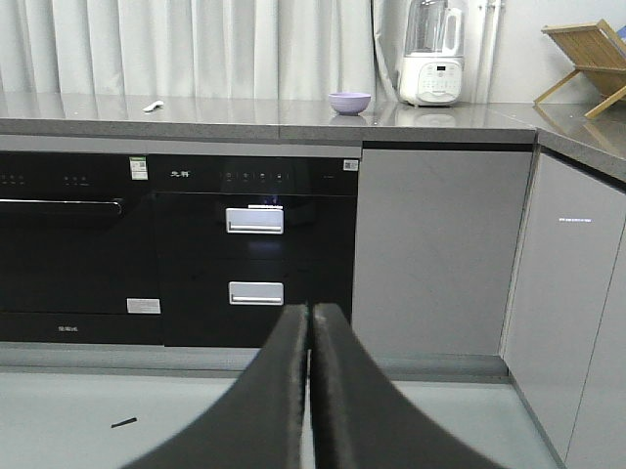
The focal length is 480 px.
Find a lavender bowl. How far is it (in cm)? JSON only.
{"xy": [349, 103], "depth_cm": 145.0}
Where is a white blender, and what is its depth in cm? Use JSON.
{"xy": [430, 54], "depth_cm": 165.6}
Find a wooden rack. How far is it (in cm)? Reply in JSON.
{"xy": [587, 54], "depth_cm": 159.5}
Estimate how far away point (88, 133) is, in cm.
132.1
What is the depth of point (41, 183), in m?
1.373
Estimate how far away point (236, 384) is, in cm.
8.0
